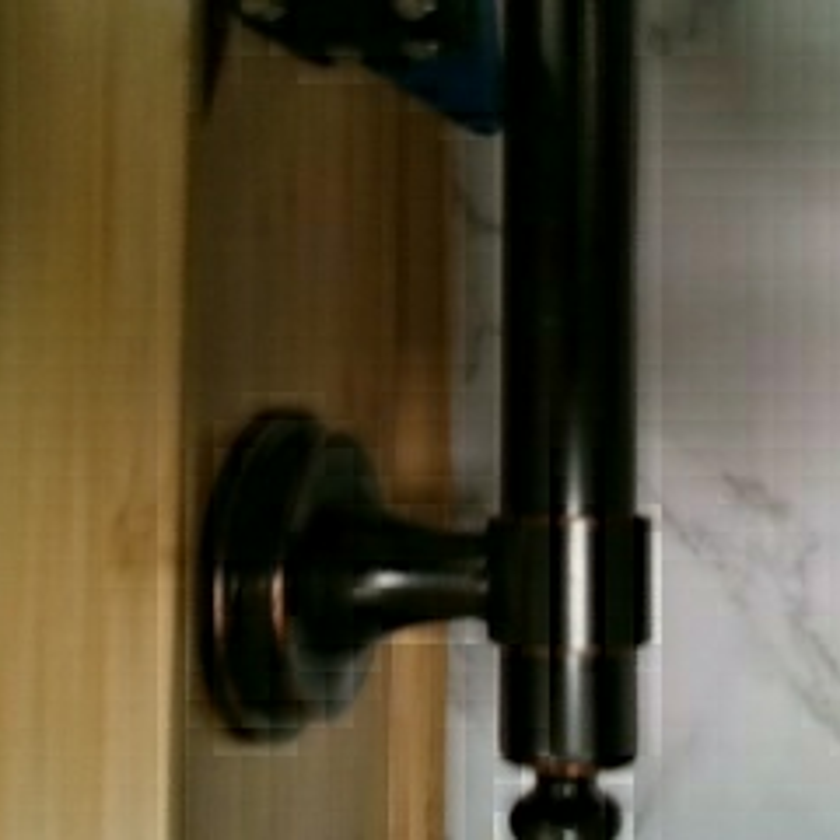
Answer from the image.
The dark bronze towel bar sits 6 inches from the camera.
